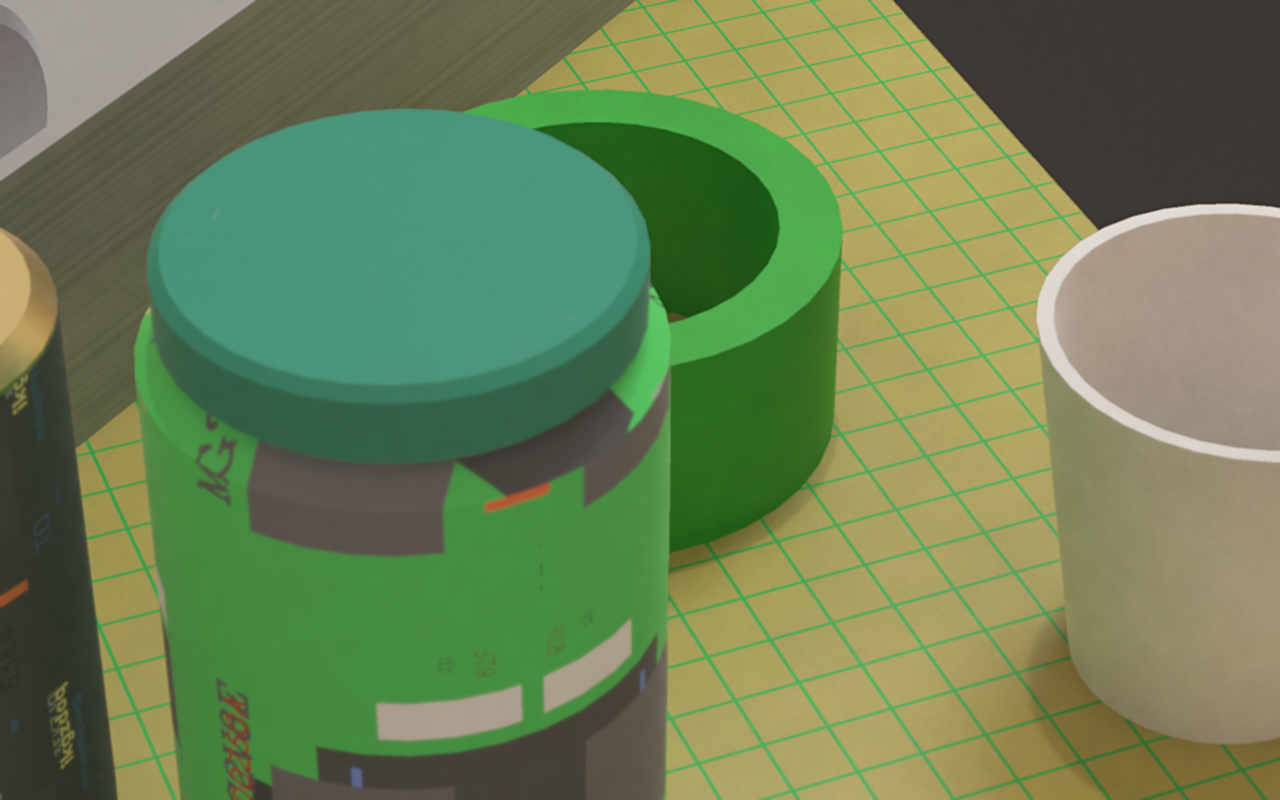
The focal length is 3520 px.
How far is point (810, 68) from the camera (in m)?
0.862
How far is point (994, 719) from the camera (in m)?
0.678
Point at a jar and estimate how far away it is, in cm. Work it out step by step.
Location: (409, 468)
Endpoints: (143, 454), (669, 454)
Size in the image = 669 - 143 = 526 px
True size ≈ 8.3 cm
Distance from the camera = focal length * true size / size in the image = 3520 * 8.3 / 526 = 55.5 cm
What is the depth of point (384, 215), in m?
0.553
